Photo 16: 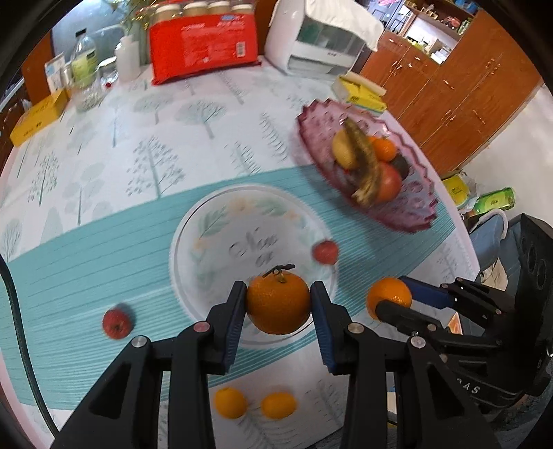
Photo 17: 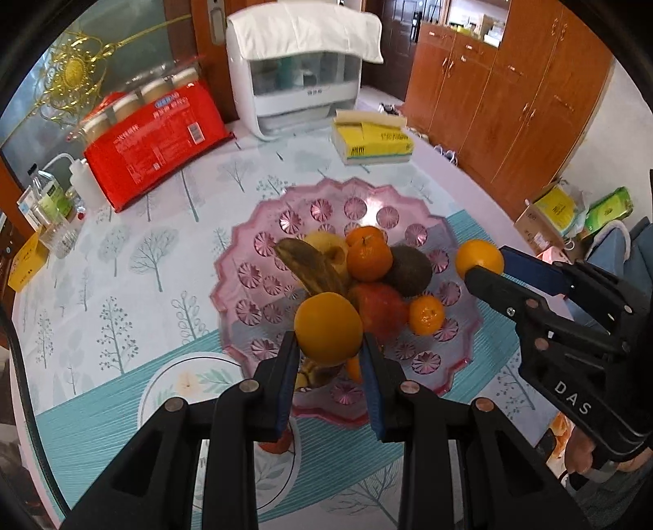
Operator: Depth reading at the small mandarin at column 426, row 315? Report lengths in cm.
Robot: About 22.3 cm from the camera.
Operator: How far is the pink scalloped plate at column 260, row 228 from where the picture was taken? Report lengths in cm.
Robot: 27.6 cm from the camera.
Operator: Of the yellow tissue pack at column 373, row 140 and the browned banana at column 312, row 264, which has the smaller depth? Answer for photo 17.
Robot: The browned banana is in front.
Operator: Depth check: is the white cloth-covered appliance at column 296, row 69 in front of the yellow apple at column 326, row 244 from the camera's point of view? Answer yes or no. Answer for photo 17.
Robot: no
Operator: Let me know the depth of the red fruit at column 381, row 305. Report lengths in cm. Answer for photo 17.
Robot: 22.4 cm from the camera.
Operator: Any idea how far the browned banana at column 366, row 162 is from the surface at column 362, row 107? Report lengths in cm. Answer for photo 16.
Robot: Looks like 32.7 cm.
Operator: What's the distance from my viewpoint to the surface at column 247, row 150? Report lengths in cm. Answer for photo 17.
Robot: Maybe 44.2 cm.
